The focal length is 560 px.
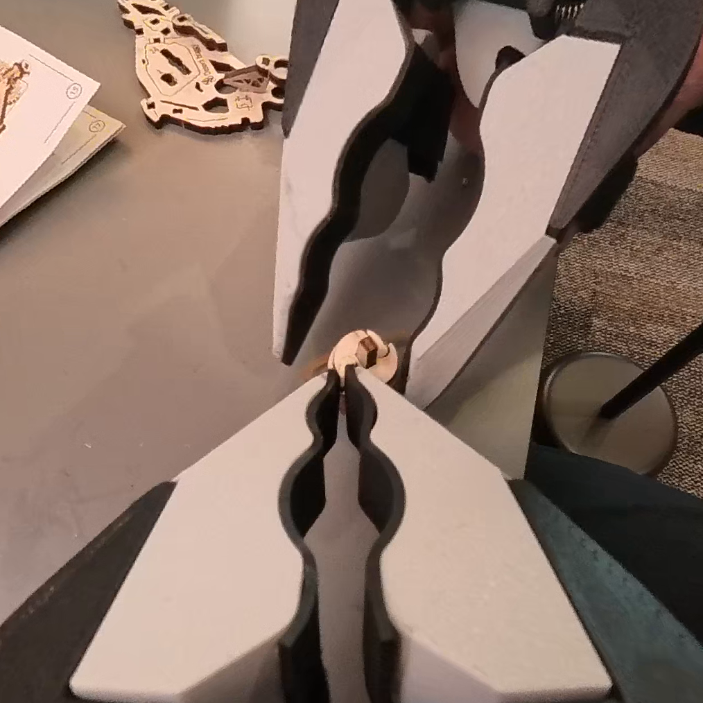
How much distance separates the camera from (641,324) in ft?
3.405

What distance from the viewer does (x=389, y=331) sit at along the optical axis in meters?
0.203

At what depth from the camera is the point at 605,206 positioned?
0.477 ft

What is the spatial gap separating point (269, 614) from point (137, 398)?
13.3cm

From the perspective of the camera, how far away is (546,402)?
0.904m

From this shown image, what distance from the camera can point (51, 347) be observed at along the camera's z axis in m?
0.192

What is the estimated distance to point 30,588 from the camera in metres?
0.152

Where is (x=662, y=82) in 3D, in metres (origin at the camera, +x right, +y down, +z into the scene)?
(0.066, -0.055, 0.129)

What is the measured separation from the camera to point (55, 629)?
0.065 m

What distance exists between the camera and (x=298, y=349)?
0.592 feet

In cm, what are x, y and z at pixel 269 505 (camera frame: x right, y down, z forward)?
(-1.3, 2.6, 8.7)

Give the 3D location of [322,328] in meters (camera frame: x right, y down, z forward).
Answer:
(-0.010, -0.006, 0.202)

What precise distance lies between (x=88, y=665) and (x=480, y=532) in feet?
0.183

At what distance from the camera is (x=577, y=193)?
135 millimetres
